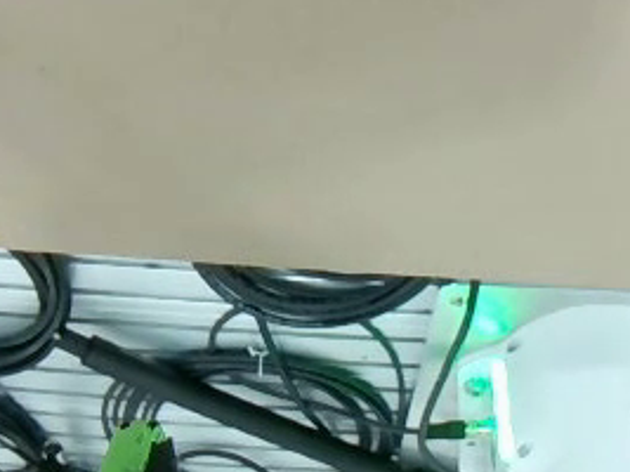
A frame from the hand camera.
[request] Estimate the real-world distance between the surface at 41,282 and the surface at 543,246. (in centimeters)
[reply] 35.1
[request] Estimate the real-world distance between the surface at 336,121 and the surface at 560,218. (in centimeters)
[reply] 9.8
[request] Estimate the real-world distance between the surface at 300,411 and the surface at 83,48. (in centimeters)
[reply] 41.6
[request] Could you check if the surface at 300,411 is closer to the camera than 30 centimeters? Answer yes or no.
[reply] No
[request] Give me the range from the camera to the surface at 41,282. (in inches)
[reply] 21.7
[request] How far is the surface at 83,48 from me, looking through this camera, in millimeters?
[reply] 277
